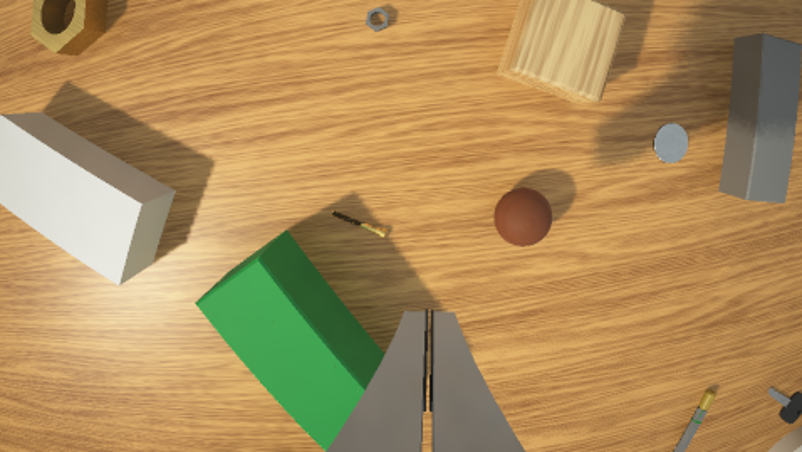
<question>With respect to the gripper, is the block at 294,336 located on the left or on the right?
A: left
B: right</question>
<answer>A</answer>
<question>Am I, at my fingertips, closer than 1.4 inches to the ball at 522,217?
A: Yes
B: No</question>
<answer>B</answer>
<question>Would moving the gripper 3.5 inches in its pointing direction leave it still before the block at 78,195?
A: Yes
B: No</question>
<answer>B</answer>
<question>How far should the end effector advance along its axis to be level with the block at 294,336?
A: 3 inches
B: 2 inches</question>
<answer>B</answer>
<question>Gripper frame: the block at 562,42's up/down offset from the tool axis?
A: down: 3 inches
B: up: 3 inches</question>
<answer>B</answer>
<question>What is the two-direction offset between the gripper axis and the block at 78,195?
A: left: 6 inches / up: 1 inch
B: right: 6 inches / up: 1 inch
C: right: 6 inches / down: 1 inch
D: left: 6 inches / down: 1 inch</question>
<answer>A</answer>
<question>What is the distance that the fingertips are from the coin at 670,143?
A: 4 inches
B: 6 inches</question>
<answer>B</answer>
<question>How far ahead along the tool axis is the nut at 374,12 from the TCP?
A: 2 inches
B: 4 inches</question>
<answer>B</answer>
